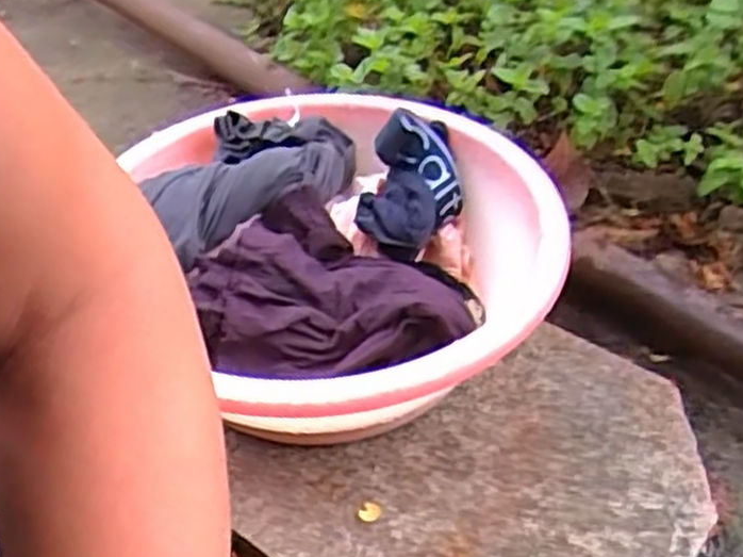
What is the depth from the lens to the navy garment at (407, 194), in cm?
68.1
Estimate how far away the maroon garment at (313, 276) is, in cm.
60.6
